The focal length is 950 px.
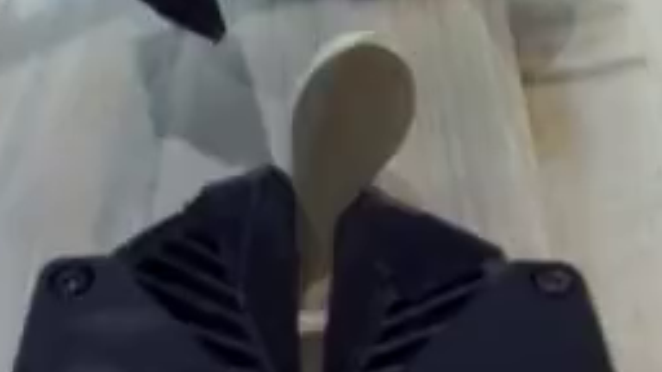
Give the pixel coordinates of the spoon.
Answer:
[340, 161]

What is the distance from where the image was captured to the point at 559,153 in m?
0.33

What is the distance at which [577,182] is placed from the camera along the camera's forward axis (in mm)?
318

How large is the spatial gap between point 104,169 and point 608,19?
0.20 m

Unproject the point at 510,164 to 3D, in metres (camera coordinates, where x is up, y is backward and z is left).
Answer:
(0.008, -0.328, -0.062)

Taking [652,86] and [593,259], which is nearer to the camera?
[593,259]

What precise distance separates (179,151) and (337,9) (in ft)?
0.31

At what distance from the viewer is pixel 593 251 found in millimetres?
301

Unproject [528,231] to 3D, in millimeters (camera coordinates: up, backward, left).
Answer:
(-14, -309, -64)

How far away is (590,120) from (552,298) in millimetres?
205

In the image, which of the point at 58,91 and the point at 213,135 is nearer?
the point at 213,135

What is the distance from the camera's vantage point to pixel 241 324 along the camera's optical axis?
0.14 m

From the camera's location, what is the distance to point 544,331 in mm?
136

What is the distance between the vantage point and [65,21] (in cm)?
42.2

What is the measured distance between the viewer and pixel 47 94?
0.39 meters

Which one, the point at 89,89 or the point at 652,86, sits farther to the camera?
the point at 89,89

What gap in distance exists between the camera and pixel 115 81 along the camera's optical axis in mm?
390

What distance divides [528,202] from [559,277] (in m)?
0.17
